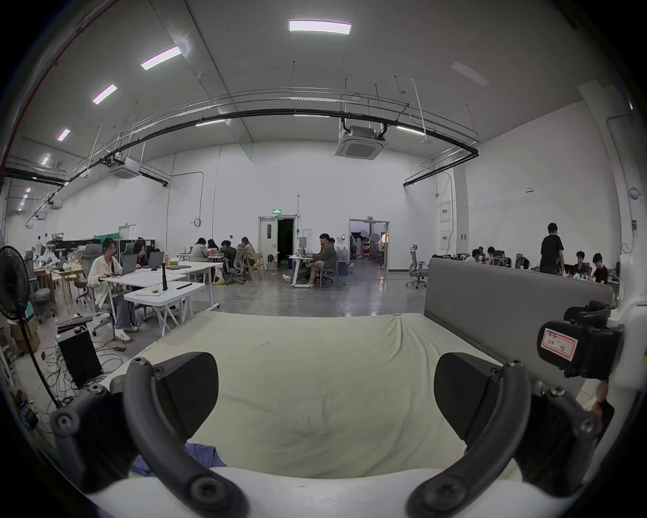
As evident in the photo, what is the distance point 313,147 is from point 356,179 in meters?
2.212

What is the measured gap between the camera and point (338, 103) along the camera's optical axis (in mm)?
4243

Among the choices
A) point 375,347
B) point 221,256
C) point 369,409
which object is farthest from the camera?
point 221,256

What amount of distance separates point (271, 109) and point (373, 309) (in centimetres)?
437.2

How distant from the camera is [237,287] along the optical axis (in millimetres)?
4458

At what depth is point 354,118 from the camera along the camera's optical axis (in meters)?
3.179

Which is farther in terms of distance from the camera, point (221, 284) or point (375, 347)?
point (221, 284)

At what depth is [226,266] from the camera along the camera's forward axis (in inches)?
180.56

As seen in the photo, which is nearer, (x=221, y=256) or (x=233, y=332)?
(x=233, y=332)

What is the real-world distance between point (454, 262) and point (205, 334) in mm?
1813

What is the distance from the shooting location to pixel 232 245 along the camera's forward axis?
709.1 cm

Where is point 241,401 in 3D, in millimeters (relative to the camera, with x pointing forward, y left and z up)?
(568, 319, -548)

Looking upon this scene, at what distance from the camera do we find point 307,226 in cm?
729.7

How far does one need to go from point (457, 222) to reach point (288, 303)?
7.199m

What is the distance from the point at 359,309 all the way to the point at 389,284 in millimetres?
2514

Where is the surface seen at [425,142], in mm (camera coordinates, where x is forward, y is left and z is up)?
(3310, -2209, 2568)

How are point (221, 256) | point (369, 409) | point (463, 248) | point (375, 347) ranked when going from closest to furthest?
point (369, 409), point (375, 347), point (221, 256), point (463, 248)

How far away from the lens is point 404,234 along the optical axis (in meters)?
7.621

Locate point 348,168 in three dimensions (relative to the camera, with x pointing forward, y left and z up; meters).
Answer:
(7.218, -0.991, 3.713)

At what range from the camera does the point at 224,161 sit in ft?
22.121

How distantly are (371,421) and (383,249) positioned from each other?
7984 mm

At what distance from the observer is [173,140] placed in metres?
5.271

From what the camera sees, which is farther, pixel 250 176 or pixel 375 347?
pixel 250 176
